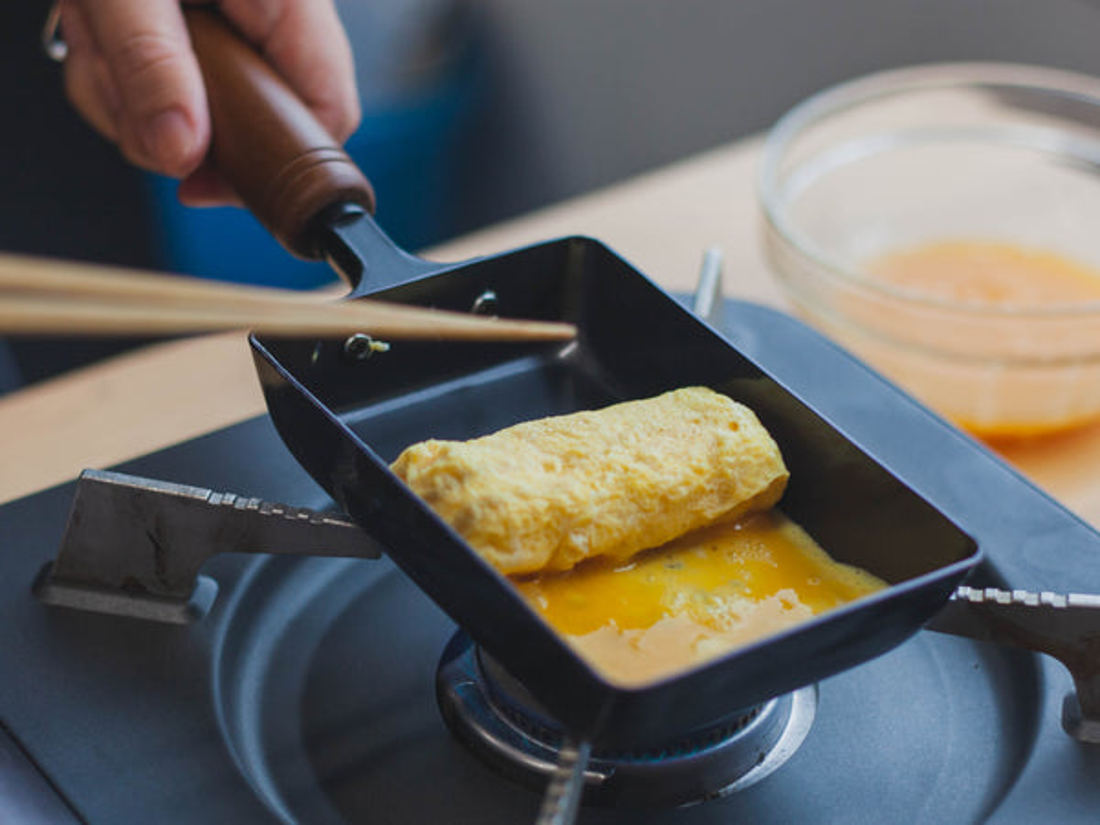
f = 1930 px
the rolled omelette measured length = 9.9 cm
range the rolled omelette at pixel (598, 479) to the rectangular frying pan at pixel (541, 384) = 9.2 cm
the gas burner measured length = 9.5 cm
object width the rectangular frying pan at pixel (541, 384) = 13.0 cm
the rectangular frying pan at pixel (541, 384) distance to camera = 61.7 cm
